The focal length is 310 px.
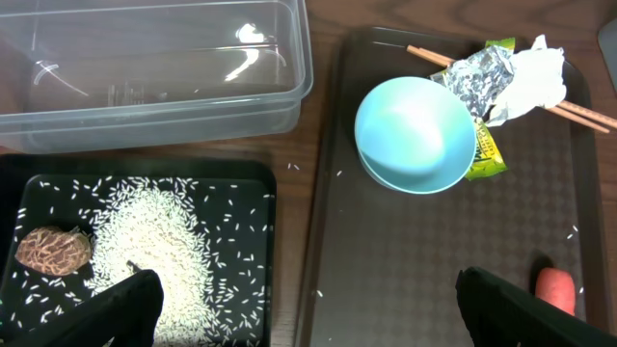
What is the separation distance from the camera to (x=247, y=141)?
0.343 meters

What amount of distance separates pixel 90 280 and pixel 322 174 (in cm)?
24.9

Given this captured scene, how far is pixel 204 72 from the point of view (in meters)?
0.360

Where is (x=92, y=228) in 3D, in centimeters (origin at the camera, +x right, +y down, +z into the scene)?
(-21.9, 5.5, 30.9)

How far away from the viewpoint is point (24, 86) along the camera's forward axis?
344mm

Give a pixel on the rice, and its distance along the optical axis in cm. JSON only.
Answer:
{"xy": [158, 240], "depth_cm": 31.0}

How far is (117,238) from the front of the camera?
0.308m

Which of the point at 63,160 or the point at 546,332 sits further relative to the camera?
the point at 63,160

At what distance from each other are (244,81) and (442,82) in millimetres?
225

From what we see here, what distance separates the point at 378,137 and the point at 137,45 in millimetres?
294

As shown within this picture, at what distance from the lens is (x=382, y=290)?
30.8 cm

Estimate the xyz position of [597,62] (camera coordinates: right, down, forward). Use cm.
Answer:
(36.1, -14.2, 39.2)

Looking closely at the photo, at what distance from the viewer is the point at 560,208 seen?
338 mm

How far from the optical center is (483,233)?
328 millimetres

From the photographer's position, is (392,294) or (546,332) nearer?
(546,332)

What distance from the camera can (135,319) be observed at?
0.268ft

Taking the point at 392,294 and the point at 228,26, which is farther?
the point at 228,26

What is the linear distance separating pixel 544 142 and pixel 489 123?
0.071 m
